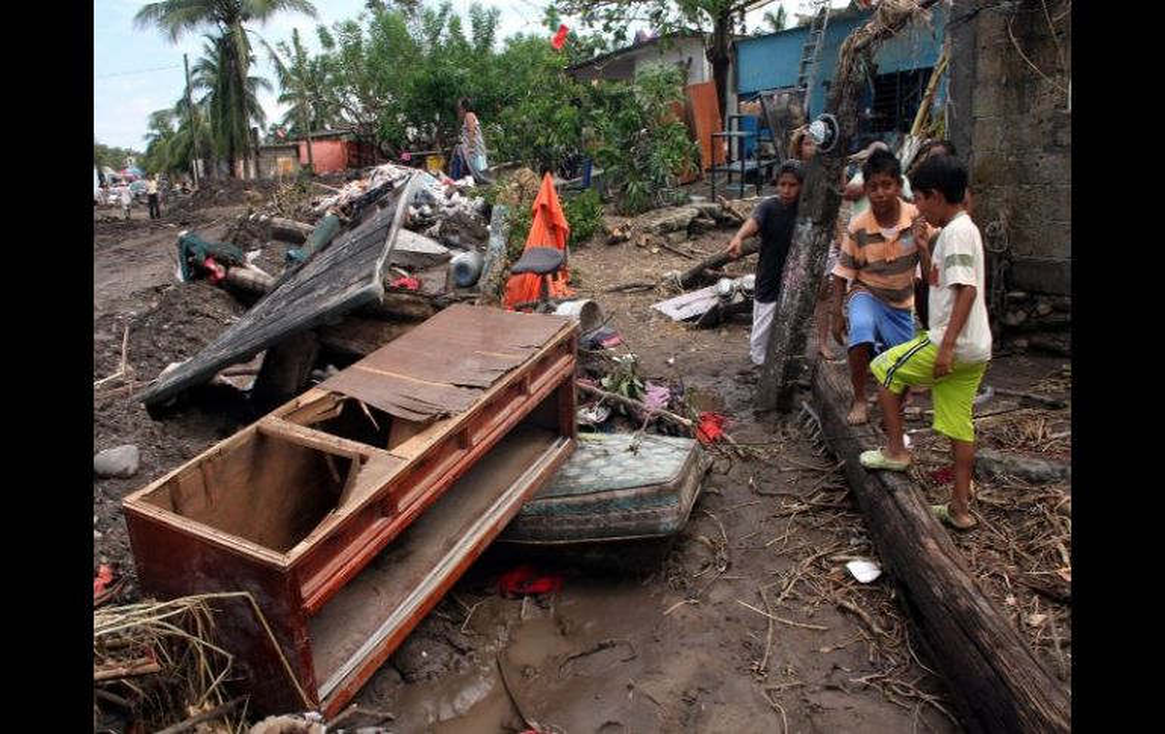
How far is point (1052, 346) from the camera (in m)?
5.734
